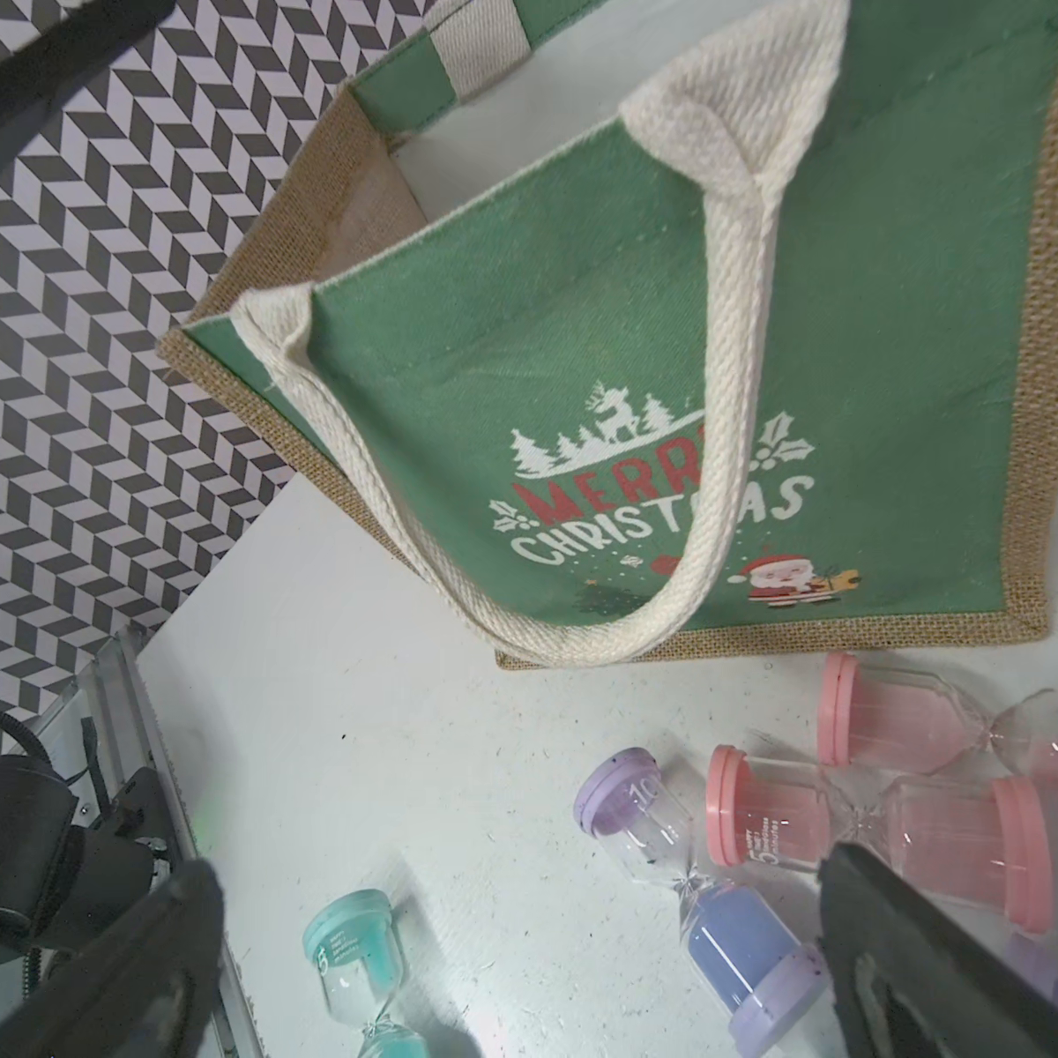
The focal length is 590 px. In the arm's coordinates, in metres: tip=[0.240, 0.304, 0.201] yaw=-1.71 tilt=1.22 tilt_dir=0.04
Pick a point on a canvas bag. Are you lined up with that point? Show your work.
Canvas bag: at (502, 383)
Going straight down, the gripper lands at: (718, 1015)
Gap right in the picture ≈ 0.009 m (measured parallel to the ground, though from here the point appears left of the landing spot)
Gap up in the picture ≈ 0.116 m
Picture right, in the arm's axes = (cos(yaw), sin(yaw)) = (cos(-1.71), sin(-1.71)) = (-0.139, -0.990)
Picture up, in the arm's axes = (-sin(yaw), cos(yaw)) = (0.990, -0.139)
Move = gap right * picture right + gap up * picture up = 0.009 * (-0.139, -0.990) + 0.116 * (0.990, -0.139) = (0.114, -0.025) m
Target = tip + move = (0.240, 0.304) + (0.114, -0.025) = (0.354, 0.279) m
Length of the move = sqrt(0.114^2 + (-0.025)^2) = 0.117 m
Lined up (within 0.02 m)? 0.117 >= 0.02, so no
